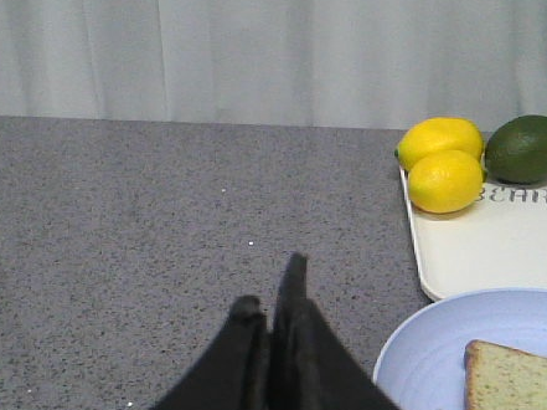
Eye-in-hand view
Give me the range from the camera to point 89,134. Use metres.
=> 0.753 m
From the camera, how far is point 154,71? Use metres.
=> 0.759 m
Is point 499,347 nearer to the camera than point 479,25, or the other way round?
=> Point 499,347
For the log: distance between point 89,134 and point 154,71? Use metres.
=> 0.111 m
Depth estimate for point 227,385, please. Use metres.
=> 0.084 m
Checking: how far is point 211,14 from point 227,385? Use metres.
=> 0.684 m
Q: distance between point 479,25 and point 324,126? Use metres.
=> 0.215 m
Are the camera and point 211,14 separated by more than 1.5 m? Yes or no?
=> No
